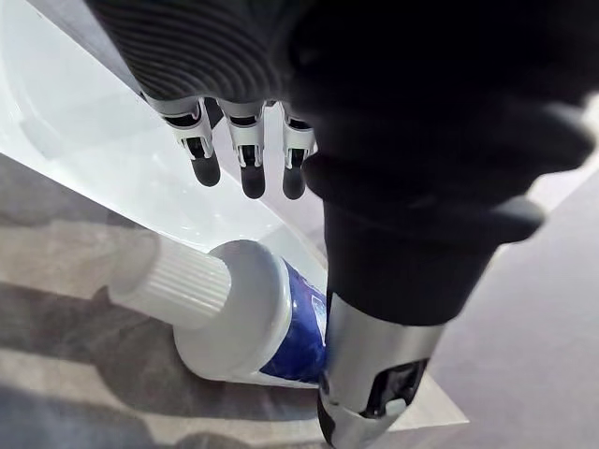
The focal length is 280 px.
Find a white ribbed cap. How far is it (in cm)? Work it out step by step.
Position in the image: (165, 280)
Edge pixels: (157, 318), (185, 246)
Apparent size = sqrt((185 - 157)**2 + (318 - 246)**2) = 77 px
Real size ~ 1.7 cm
Distance from the camera = focal length * real size / apparent size = 280 * 1.7 / 77 = 6.2 cm
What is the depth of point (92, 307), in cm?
6.4
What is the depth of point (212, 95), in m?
0.082
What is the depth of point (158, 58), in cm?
6.8
